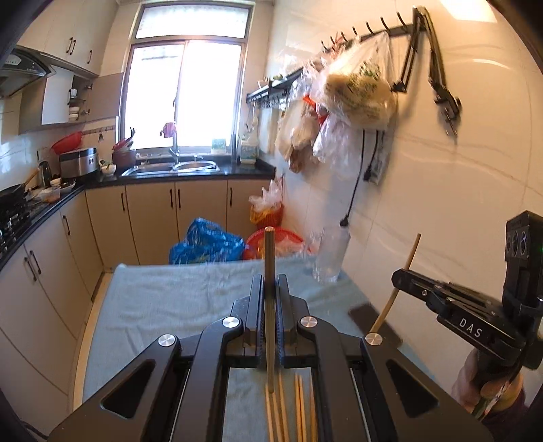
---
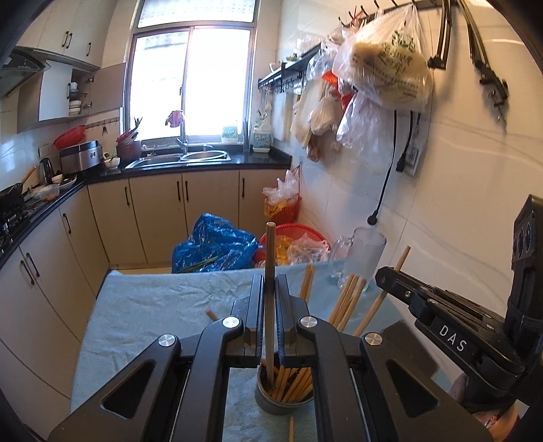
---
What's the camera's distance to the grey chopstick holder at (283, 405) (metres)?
The distance between the camera and the grey chopstick holder at (283, 405) comes out to 0.173 m.

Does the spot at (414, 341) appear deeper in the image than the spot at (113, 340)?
yes

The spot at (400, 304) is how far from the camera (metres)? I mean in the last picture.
The camera depth at the spot at (400, 304) is 0.538 m.

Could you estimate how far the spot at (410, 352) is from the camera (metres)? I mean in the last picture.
From the lens, the spot at (410, 352) is about 0.297 m away.

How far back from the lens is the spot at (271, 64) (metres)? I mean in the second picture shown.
Measured from the camera, the spot at (271, 64) is 1.070 m away.

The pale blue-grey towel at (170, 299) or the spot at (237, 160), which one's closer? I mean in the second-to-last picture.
Between the spot at (237, 160) and the pale blue-grey towel at (170, 299), the one that comes first in depth is the pale blue-grey towel at (170, 299).

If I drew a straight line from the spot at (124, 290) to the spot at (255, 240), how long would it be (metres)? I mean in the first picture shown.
The spot at (255, 240) lies at a distance from the spot at (124, 290) of about 0.679 m.

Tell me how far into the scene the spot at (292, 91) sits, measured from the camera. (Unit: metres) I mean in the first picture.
Relative to the camera, the spot at (292, 91) sits at a depth of 0.784 m.

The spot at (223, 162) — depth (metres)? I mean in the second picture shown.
The distance between the camera and the spot at (223, 162) comes out to 1.264 m.

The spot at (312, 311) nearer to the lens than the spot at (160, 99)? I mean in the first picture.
yes

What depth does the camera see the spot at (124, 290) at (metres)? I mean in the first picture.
The spot at (124, 290) sits 0.429 m from the camera.

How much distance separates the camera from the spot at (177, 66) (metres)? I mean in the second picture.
Relative to the camera, the spot at (177, 66) sits at a depth of 1.282 m.

